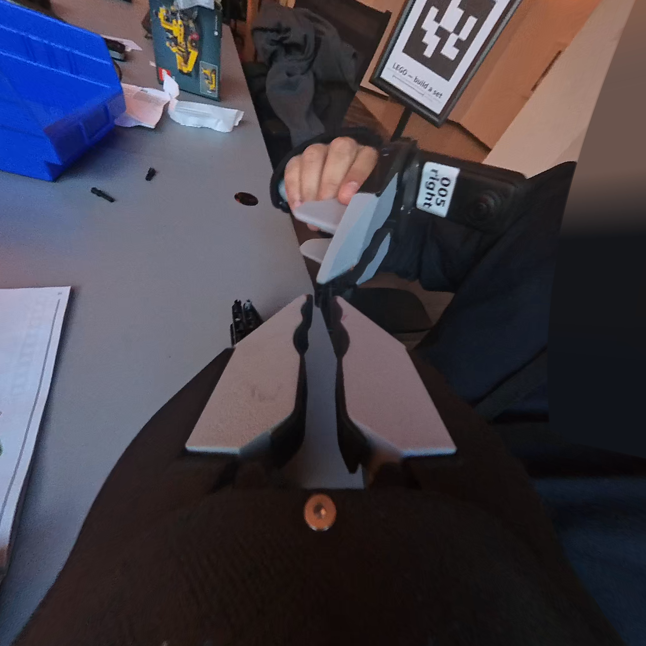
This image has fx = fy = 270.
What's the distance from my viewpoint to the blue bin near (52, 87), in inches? 14.9 in
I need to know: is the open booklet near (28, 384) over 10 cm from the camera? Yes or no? yes
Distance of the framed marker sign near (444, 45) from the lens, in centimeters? 67.8 cm
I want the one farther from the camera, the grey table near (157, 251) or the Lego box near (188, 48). the Lego box
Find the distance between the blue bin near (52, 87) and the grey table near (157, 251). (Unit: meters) 0.330 m
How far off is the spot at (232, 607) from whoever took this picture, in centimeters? 4.0 cm
